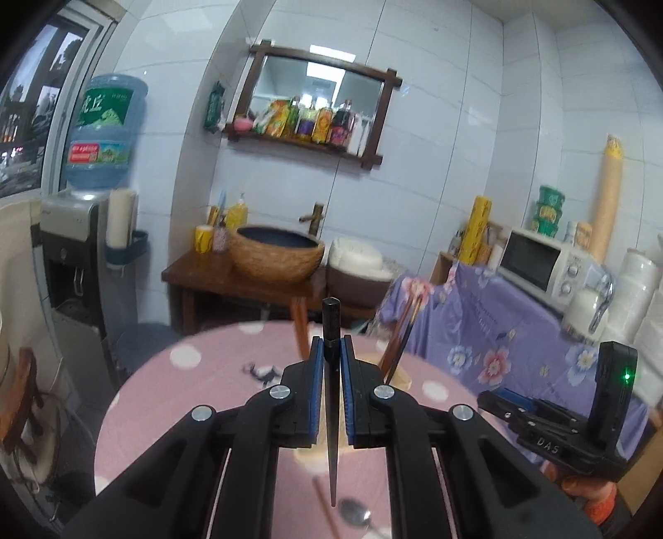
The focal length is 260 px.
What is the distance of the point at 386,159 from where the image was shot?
1.162 meters

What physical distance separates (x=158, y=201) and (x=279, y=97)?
0.755 metres

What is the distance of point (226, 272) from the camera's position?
0.889 m

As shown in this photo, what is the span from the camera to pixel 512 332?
0.752m

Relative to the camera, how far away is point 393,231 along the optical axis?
51.38 inches

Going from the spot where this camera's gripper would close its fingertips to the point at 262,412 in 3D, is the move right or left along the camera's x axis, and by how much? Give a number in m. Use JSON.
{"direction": "left", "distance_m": 0.021}

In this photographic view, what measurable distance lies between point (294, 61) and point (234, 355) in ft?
4.285

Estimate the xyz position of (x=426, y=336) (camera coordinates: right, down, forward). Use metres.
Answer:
(0.353, 0.219, 0.887)

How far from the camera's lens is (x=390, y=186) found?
1.216m

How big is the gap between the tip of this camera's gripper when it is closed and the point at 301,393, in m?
0.051

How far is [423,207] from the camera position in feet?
4.185

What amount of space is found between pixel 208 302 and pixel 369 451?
2.922ft

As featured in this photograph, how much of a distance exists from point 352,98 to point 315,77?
0.714 feet

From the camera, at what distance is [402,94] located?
1033 mm

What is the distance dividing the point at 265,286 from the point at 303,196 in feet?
1.773

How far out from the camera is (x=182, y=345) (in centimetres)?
46.7

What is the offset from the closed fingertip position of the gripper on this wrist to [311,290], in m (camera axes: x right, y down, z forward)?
(-0.076, 0.009, 0.802)

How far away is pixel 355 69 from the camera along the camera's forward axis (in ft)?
3.027

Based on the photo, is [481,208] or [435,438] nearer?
[435,438]

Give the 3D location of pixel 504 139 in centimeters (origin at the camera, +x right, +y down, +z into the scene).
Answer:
(102.0, -81.8, 107.9)

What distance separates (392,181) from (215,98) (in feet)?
3.025

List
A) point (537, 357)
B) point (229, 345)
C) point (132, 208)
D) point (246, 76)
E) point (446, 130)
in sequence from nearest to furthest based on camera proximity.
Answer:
point (229, 345)
point (132, 208)
point (537, 357)
point (246, 76)
point (446, 130)

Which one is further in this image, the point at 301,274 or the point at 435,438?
the point at 301,274

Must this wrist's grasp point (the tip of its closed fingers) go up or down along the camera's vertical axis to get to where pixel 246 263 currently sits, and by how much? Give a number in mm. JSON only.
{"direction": "up", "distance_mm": 87}

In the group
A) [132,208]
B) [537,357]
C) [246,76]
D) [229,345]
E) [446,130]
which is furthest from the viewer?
[446,130]

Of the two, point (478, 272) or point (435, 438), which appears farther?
point (478, 272)

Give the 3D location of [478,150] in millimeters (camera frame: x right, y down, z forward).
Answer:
(867, -753, 1181)
